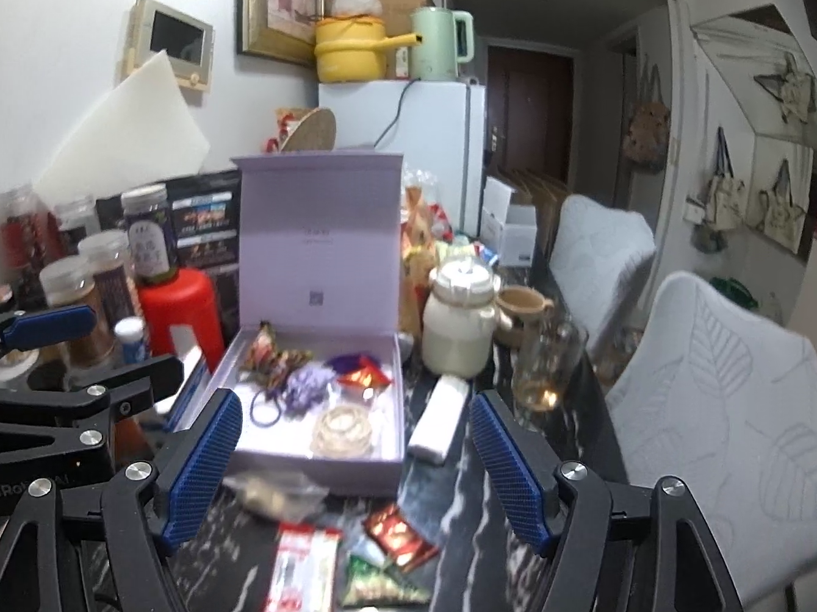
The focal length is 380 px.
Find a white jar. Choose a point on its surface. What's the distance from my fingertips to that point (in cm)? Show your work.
Where the fingertips would meet: pixel (359, 395), depth ≈ 12.9 cm
White jar: pixel (460, 311), depth ≈ 44.9 cm
Forward = object depth - fingertip depth = 44.9 - 12.9 = 32.0 cm
Right of the fingertips ≈ 12.7 cm
Down from the fingertips ≈ -1.2 cm
Distance = sqrt(forward^2 + right^2 + down^2) = sqrt(32.0^2 + 12.7^2 + (-1.2)^2) = 34.4 cm
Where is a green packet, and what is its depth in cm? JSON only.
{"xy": [369, 586], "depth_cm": 23.2}
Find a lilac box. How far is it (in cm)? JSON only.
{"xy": [318, 217], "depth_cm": 49.8}
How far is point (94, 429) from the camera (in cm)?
9.0
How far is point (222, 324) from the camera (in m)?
0.537
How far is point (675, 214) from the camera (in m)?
1.359
